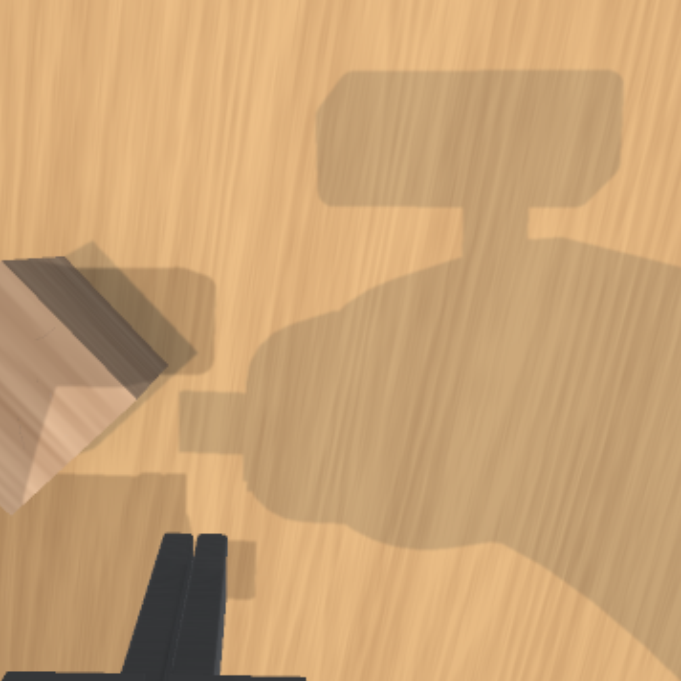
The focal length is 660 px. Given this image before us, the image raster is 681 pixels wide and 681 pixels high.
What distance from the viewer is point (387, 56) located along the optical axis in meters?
0.165

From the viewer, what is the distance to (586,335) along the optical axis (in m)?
0.179

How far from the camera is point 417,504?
182 mm

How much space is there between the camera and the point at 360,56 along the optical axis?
0.538ft

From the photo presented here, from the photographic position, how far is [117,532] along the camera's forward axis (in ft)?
0.577

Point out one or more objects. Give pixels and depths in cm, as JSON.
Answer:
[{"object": "cube", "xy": [23, 375], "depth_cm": 12.9}]

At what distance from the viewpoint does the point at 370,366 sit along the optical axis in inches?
6.90

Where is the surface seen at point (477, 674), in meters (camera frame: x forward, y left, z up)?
(0.192, -0.039, -0.098)

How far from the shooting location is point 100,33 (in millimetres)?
157

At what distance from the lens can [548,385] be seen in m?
0.180

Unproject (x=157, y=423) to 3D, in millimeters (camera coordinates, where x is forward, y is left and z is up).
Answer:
(172, 50, -23)
